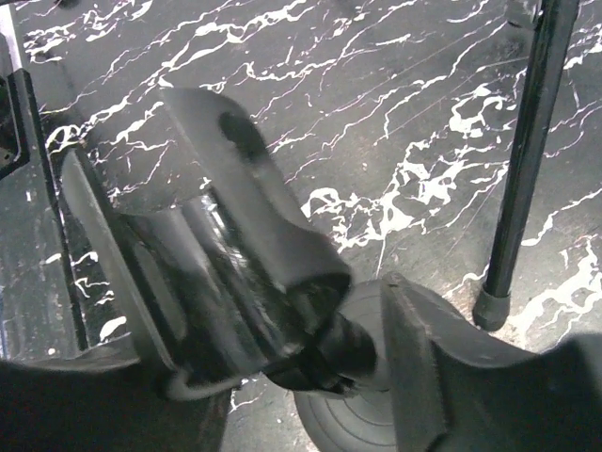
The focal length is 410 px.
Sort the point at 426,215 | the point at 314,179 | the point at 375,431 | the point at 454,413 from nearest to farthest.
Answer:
the point at 454,413 → the point at 375,431 → the point at 426,215 → the point at 314,179

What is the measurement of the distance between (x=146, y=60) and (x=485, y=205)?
33.6cm

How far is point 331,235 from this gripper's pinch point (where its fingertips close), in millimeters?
134

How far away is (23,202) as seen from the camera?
39.1cm

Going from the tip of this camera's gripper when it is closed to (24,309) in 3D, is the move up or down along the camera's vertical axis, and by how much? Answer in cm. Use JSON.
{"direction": "down", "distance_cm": 4.8}

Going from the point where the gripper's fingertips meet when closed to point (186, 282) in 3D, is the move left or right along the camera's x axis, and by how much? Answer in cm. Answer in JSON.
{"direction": "left", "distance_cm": 2.5}

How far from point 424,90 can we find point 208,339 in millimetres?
276

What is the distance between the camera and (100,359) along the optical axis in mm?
71

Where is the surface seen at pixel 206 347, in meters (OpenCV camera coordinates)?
(-0.016, 0.021, 0.070)

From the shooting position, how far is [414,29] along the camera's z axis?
316mm

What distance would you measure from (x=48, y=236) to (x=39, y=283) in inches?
1.62

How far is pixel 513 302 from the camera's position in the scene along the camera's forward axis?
9.06 inches

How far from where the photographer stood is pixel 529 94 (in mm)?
155

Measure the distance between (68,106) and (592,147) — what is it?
0.448m

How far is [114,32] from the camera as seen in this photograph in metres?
0.430

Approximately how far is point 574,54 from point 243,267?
0.307 meters

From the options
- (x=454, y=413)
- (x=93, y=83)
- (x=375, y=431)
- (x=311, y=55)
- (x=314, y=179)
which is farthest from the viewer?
(x=93, y=83)

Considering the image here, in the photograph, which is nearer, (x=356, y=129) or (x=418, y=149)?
(x=418, y=149)

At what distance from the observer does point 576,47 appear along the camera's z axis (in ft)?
0.880

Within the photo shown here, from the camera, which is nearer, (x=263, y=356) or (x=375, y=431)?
(x=263, y=356)

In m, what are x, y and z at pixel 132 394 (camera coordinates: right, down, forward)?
(-0.027, 0.027, 0.066)

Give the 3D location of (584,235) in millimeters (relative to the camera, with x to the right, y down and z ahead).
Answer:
(170, 6, 229)

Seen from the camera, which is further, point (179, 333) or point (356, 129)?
point (356, 129)

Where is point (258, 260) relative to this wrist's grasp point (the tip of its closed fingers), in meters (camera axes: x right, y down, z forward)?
(-0.013, -0.013, -0.076)

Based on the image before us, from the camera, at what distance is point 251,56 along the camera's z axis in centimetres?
36.0

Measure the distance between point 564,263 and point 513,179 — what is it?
0.093 metres

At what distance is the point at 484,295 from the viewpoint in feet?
0.704
